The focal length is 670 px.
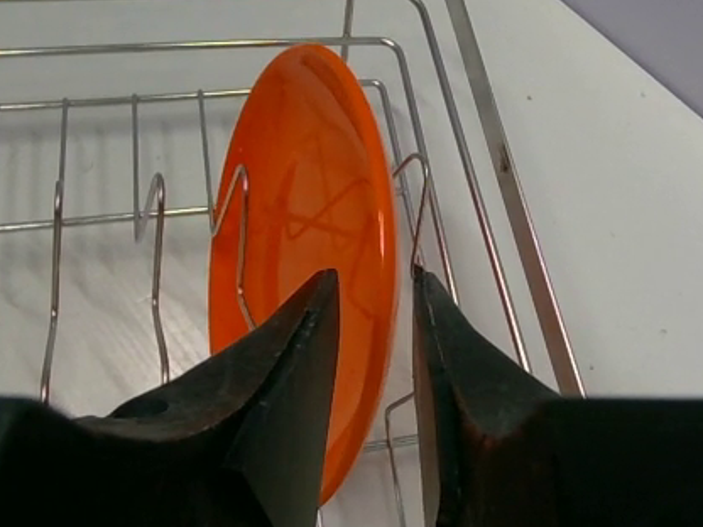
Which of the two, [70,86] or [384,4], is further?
[384,4]

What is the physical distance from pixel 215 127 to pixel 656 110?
0.818 ft

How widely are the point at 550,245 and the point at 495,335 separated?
5.7cm

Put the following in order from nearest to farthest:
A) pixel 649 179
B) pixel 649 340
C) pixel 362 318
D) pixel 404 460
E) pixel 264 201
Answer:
pixel 362 318, pixel 264 201, pixel 404 460, pixel 649 340, pixel 649 179

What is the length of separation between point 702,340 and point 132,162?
0.290 m

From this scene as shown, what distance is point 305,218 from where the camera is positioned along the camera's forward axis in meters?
0.211

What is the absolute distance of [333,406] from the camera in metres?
0.182

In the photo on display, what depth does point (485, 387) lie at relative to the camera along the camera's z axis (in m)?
0.083

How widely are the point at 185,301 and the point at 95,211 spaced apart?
6.1 cm

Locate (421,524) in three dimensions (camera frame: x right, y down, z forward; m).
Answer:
(0.029, 0.105, 0.275)

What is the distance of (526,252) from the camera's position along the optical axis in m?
0.205

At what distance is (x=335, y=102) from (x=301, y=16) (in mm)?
206

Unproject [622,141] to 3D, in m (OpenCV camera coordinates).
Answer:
(0.152, -0.069, 0.359)

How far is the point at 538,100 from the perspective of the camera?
364 mm

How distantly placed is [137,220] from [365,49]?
156mm

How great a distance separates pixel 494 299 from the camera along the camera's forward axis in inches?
12.45

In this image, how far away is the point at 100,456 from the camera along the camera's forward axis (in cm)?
4.5

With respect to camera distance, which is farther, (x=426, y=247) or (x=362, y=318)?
(x=426, y=247)

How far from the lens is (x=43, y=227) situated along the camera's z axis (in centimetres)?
30.5

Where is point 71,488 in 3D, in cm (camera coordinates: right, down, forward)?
(-1.7, 1.4, 4.3)

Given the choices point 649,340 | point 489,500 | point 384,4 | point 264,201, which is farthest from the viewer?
point 384,4

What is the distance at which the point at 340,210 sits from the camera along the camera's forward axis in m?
0.189

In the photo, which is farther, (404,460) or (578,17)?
(578,17)
